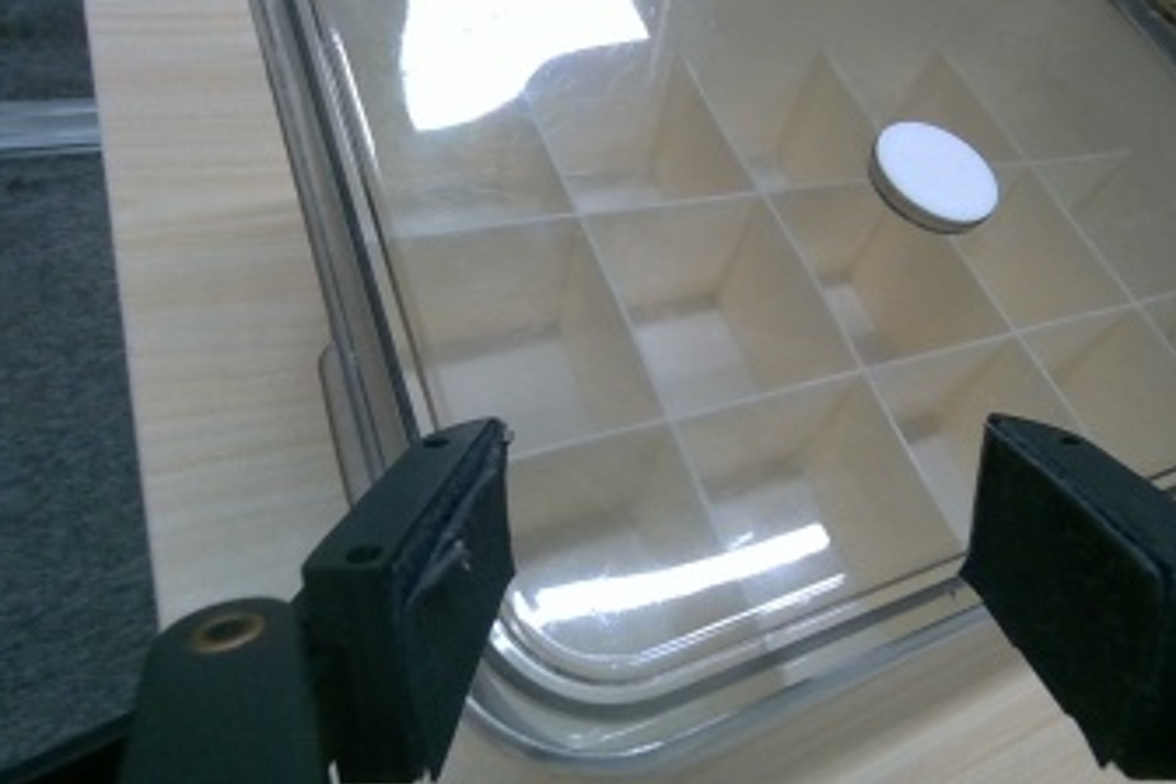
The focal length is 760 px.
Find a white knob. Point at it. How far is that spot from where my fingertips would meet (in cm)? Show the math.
Where the fingertips would meet: at (739, 463), depth: about 11.2 cm
White knob: at (932, 173), depth: about 19.4 cm
Ahead = object depth - fingertip depth = 19.4 - 11.2 = 8.2 cm
Right of the fingertips: about 5.8 cm
Down from the fingertips: about -7.0 cm
Straight-line distance = sqrt(ahead^2 + right^2 + down^2) = sqrt(8.2^2 + 5.8^2 + (-7.0)^2) = 12.2 cm
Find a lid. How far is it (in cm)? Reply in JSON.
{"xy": [659, 684], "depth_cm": 12.0}
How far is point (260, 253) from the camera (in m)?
0.225
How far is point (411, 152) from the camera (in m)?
0.204
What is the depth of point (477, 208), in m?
0.203
